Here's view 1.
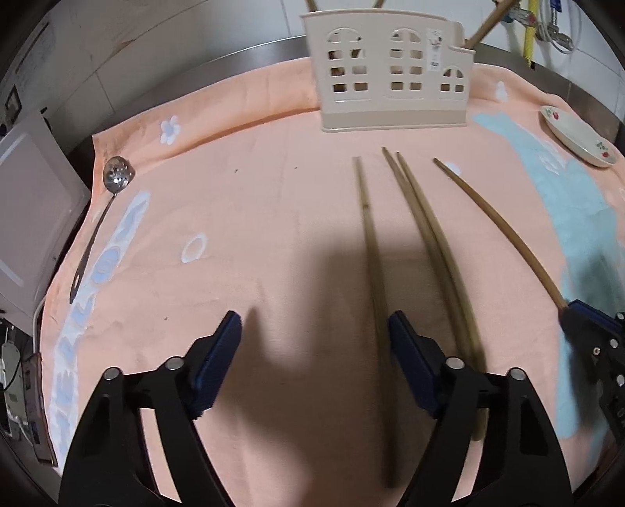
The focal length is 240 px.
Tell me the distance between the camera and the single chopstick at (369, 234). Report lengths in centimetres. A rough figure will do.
approx. 16 cm
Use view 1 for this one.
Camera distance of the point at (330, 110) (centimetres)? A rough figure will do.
approx. 23 cm
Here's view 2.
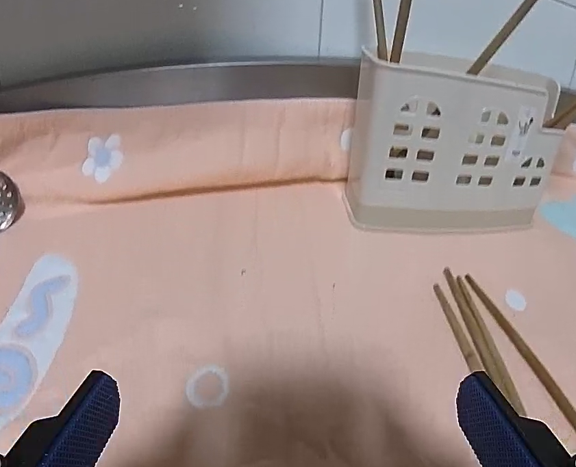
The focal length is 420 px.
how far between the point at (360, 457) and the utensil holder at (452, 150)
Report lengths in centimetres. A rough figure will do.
approx. 23 cm
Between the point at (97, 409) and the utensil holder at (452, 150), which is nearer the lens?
the point at (97, 409)
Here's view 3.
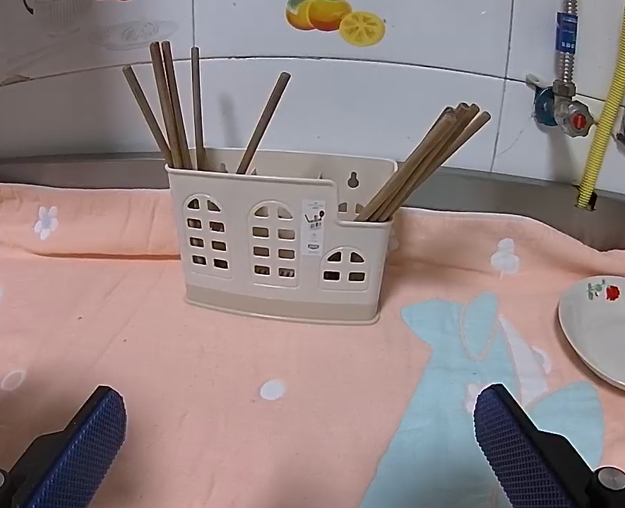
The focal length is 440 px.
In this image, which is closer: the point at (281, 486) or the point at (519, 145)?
the point at (281, 486)
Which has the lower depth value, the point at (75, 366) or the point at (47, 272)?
the point at (75, 366)
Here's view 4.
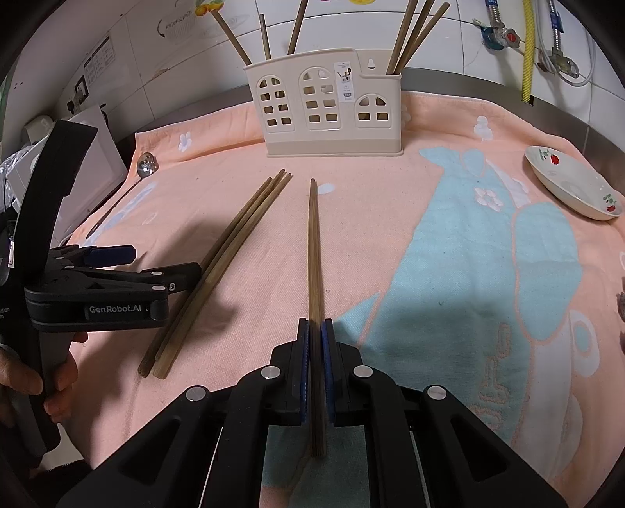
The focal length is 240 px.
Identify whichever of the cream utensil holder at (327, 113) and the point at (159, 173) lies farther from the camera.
the point at (159, 173)
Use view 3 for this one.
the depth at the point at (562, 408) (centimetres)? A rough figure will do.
approx. 31 cm
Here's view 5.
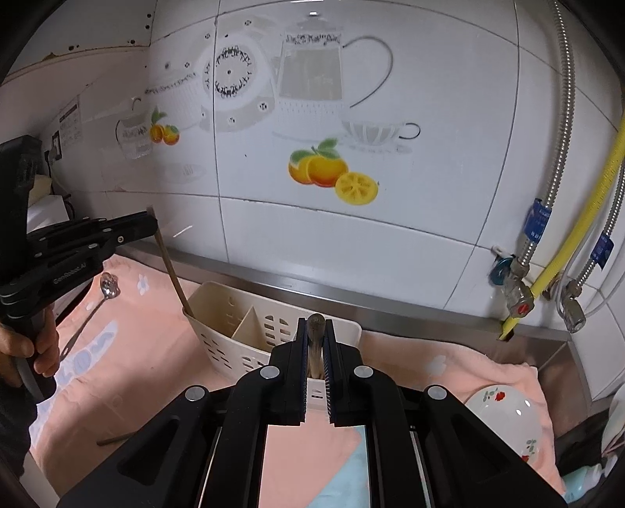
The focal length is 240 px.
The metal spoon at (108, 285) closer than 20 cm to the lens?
no
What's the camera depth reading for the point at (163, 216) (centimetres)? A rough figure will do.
approx. 35 cm
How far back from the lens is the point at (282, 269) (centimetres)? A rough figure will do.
approx. 34 cm
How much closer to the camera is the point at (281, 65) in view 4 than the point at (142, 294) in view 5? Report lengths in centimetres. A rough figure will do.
20 cm
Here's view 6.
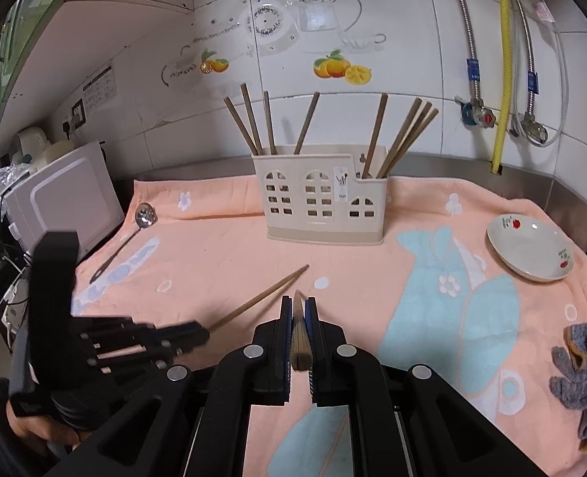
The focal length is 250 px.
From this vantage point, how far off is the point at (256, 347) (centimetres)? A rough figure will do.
approx. 8 cm
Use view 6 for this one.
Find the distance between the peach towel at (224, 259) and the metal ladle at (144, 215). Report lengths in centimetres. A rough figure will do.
approx. 31 cm
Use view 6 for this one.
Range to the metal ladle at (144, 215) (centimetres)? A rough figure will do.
approx. 52 cm
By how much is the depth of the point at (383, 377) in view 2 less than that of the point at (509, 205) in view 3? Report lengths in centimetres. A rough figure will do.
21 cm
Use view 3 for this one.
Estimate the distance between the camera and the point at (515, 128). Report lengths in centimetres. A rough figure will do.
approx. 43 cm
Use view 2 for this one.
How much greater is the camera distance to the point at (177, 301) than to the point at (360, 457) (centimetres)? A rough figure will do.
approx. 8 cm
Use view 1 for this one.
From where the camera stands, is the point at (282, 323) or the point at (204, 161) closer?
the point at (282, 323)
